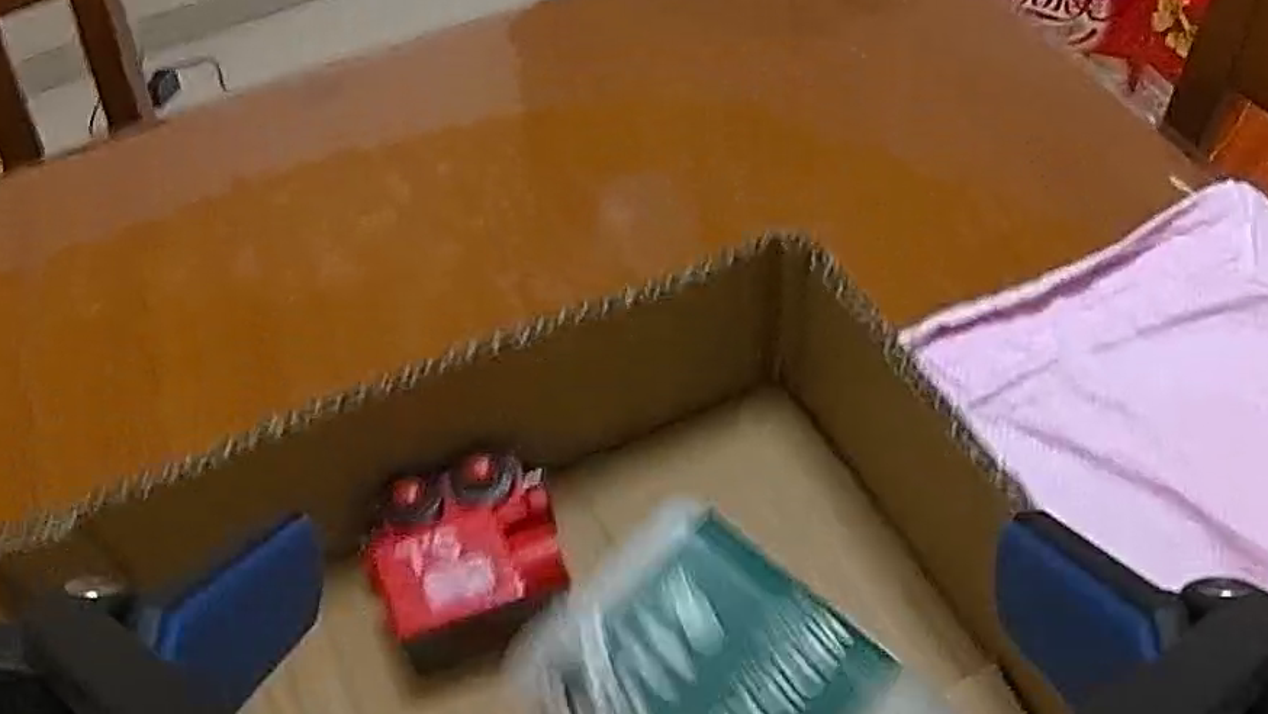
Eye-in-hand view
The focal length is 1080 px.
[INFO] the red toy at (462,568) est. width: 5.1 cm
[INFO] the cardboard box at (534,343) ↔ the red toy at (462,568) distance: 6.2 cm
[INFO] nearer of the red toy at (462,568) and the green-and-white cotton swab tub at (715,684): the green-and-white cotton swab tub
